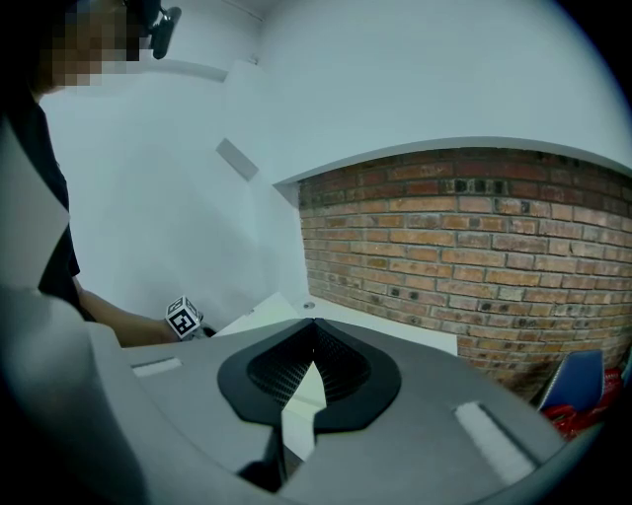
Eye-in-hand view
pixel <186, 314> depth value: 27.6 centimetres
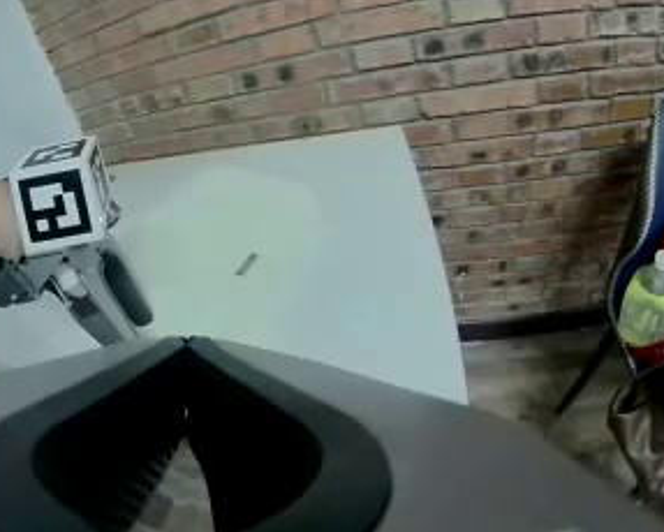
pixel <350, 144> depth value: 68.0 centimetres
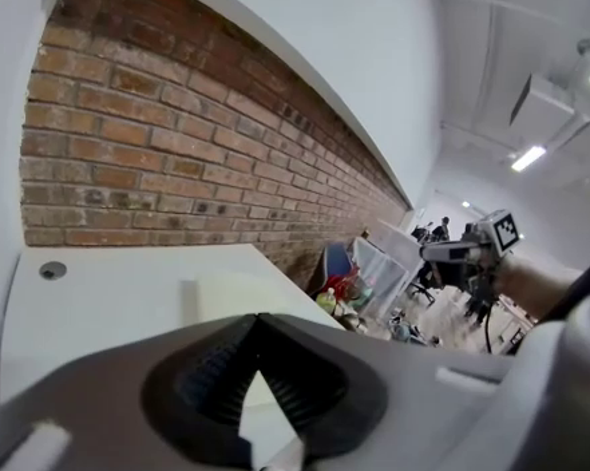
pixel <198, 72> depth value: 37.2 centimetres
